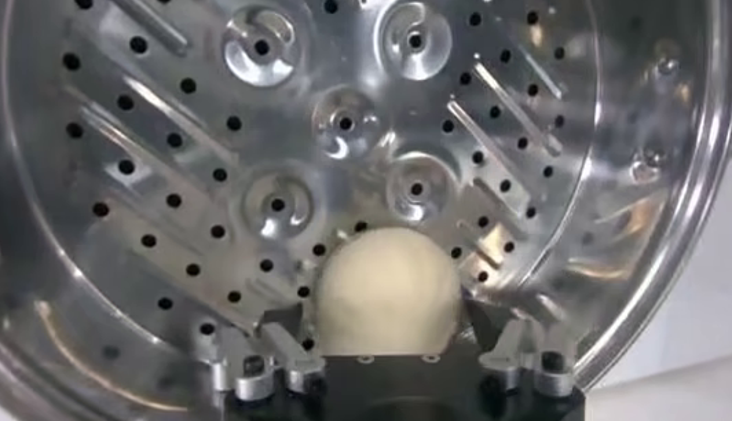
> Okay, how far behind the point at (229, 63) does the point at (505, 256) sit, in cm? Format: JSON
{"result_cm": 6.2}
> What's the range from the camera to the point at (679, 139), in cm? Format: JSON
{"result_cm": 20.0}
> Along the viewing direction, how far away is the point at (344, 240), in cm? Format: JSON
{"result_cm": 23.5}
